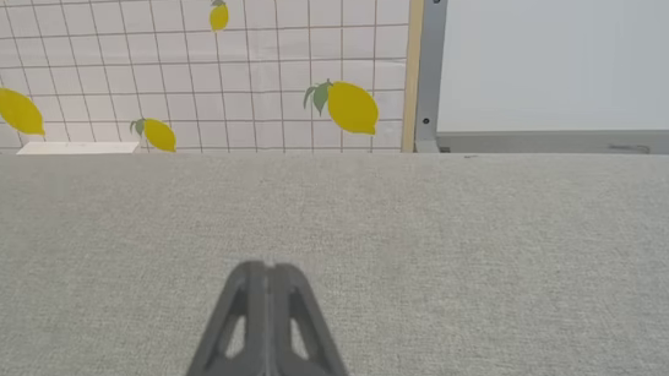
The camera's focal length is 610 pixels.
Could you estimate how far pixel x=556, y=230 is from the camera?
The depth is 40 cm.
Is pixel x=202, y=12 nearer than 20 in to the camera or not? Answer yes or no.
no
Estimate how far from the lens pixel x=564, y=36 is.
The camera is 113 cm from pixel x=564, y=36.
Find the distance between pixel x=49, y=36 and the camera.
About 96 cm.
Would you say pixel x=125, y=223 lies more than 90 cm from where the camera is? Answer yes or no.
no
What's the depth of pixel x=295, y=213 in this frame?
Pixel x=295, y=213 sits about 41 cm away.
